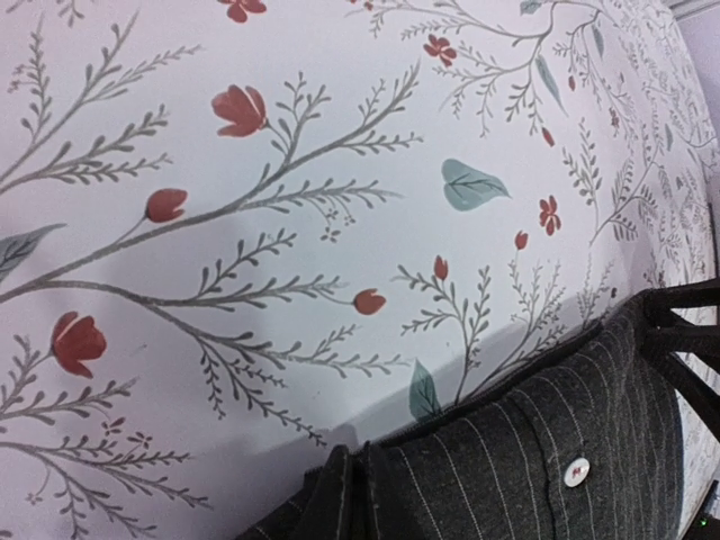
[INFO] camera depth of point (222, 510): 3.5 in
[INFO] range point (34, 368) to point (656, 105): 15.5 in
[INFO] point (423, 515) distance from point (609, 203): 6.9 in
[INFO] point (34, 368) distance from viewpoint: 2.8 in
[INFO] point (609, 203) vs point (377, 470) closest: Point (377, 470)
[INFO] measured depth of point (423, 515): 3.7 in
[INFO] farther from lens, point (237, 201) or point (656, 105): Point (656, 105)
